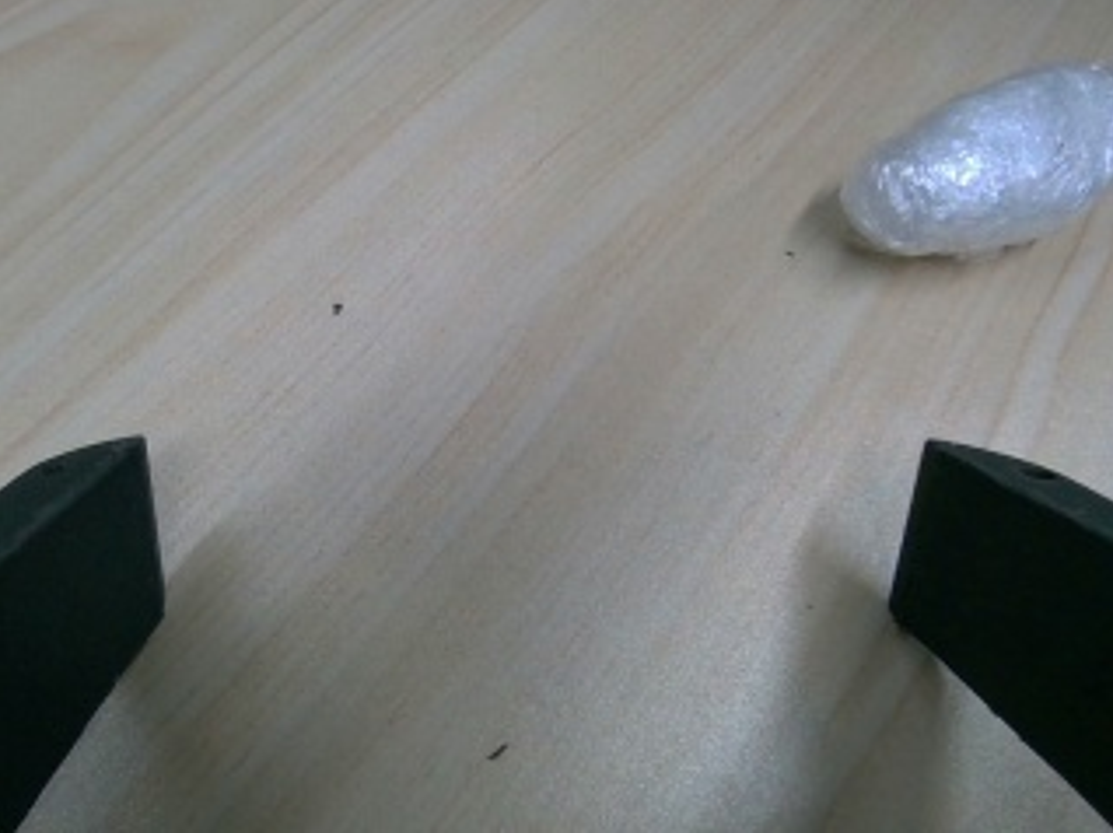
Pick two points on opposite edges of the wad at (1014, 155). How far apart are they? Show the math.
Physical size ≈ 2.4 cm
Opposite edges: (986, 88), (1048, 233)
Size in pixels = √((1048 − 986)² + (233 − 88)²) = 158 px
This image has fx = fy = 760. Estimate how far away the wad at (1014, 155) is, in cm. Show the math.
Distance = focal length × physical size ÷ size in pixels = 760 × 2.4 ÷ 158 = 11.5 cm
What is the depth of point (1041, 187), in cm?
11.1
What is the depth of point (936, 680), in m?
0.093
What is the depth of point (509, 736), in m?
0.091
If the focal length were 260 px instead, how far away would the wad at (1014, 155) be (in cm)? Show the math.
Distance = focal length × physical size ÷ size in pixels = 260 × 2.4 ÷ 158 = 3.9 cm
